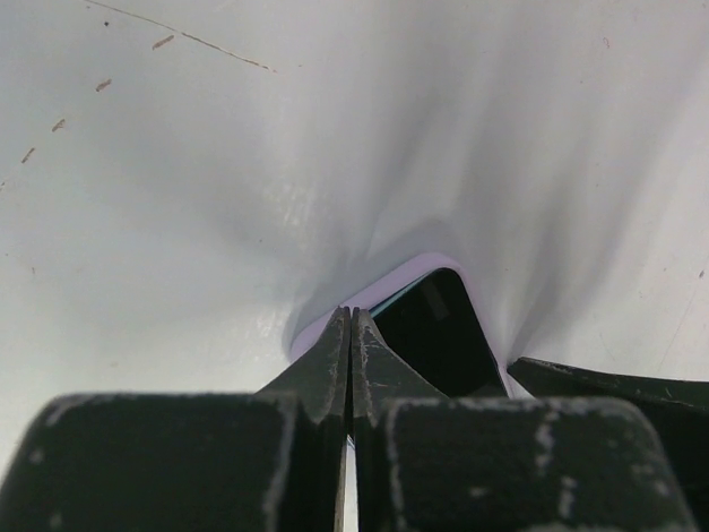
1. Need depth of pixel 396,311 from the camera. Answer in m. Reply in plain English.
From the viewpoint of this photo, pixel 396,311 is 0.167 m away.
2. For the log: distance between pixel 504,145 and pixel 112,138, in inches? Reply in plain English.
In the real scene, pixel 504,145 and pixel 112,138 are separated by 5.3 in, point to point.
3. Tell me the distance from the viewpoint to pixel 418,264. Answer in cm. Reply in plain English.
Relative to the camera, pixel 418,264 sits at a depth of 17.1 cm.
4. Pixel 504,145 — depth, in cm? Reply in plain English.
The range from the camera to pixel 504,145 is 17.0 cm.
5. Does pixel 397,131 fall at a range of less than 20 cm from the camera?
Yes.
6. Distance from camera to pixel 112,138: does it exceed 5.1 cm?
Yes.
